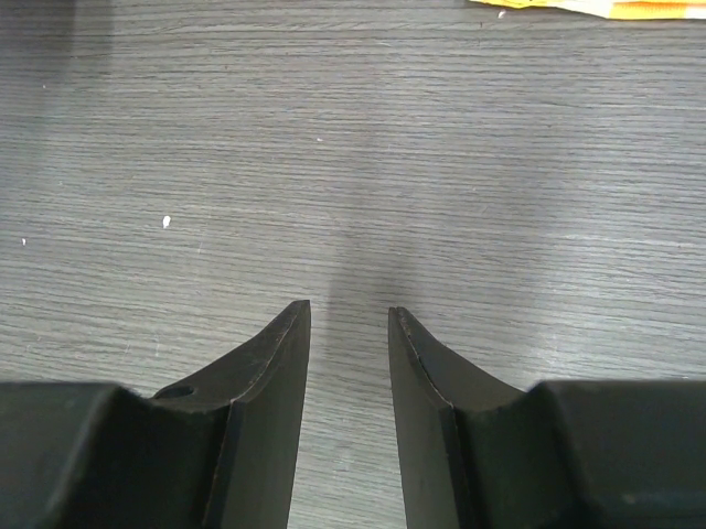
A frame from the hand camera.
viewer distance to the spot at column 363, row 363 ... 187 mm
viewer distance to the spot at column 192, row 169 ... 200 mm
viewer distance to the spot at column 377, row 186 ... 186 mm
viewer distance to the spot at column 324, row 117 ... 189 mm
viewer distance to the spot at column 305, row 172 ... 191 mm
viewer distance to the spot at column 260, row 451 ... 74 mm
